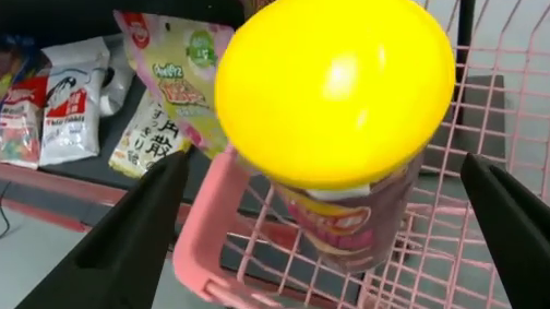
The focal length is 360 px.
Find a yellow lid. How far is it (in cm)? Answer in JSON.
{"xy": [334, 86], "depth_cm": 8.6}
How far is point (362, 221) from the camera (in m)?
0.130
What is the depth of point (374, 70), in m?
0.085
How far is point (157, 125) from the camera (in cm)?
51.9
